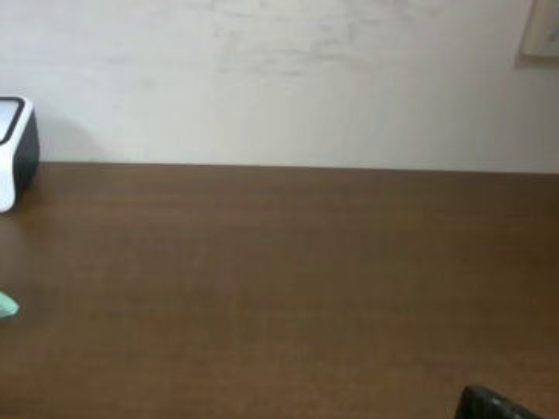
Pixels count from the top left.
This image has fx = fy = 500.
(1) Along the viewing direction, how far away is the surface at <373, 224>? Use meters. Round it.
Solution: 0.52 m
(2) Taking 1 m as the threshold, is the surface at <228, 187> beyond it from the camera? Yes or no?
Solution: no
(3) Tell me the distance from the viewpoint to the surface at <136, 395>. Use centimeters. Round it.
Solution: 30 cm
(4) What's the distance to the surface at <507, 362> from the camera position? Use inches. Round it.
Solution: 14 in
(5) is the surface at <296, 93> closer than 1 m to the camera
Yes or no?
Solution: yes
